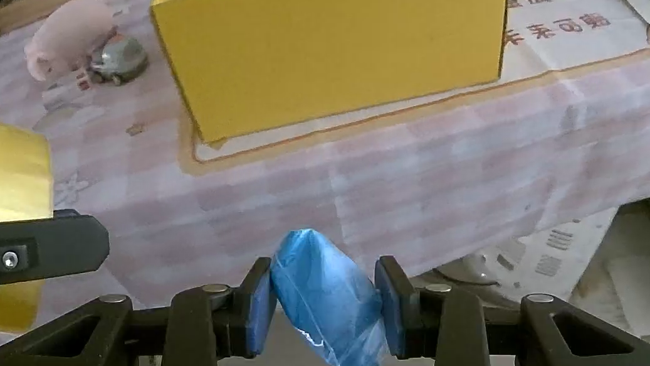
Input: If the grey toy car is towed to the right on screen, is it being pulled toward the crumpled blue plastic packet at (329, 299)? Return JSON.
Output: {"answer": "yes"}
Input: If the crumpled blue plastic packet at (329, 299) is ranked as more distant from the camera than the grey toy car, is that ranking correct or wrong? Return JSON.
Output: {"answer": "wrong"}
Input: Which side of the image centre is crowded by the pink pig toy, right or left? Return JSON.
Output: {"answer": "left"}
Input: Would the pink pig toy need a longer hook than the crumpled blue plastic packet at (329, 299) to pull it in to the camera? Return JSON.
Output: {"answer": "yes"}
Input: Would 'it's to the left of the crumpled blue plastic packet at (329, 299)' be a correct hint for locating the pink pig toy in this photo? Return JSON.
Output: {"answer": "yes"}
